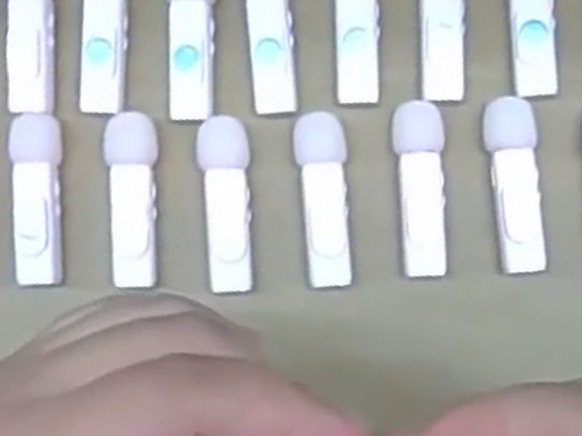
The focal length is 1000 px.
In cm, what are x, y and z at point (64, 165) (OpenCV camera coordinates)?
(-8.6, -2.0, 38.8)

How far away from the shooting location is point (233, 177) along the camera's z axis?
1.223 ft

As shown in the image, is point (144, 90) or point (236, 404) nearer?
point (236, 404)

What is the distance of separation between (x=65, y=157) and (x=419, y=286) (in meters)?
0.143

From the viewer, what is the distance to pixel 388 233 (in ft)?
1.235

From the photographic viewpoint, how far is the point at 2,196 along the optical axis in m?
0.384

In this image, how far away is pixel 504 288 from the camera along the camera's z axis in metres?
0.369

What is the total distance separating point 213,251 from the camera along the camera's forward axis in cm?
37.1

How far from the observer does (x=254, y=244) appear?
378 millimetres

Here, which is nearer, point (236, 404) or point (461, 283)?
point (236, 404)

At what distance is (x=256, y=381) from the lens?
20.4cm

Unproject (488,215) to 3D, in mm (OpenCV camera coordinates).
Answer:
(74, -1, 373)

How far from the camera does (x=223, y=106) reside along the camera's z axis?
386mm

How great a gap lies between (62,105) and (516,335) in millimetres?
192

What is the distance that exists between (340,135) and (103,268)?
3.98 inches

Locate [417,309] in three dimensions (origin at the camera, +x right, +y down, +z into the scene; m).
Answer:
(0.047, 0.034, 0.374)

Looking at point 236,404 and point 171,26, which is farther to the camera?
point 171,26

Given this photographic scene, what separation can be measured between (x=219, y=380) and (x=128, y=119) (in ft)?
0.649

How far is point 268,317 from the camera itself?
37.5 centimetres

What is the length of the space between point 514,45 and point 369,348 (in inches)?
4.92

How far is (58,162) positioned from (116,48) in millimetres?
48
